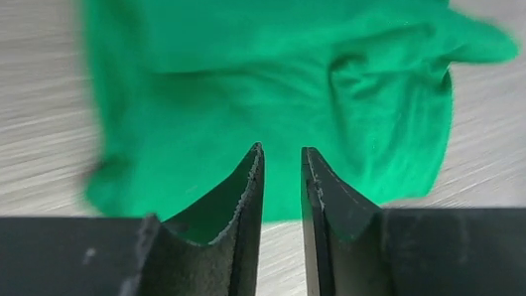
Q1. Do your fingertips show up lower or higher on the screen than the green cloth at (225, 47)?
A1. In the picture, the fingertips appear lower than the green cloth at (225, 47).

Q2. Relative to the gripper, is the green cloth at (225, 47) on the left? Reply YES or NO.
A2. YES

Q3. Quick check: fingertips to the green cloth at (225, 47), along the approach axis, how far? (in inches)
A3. Still 2 in.

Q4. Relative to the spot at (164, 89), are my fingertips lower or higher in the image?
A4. The fingertips are lower in the image.

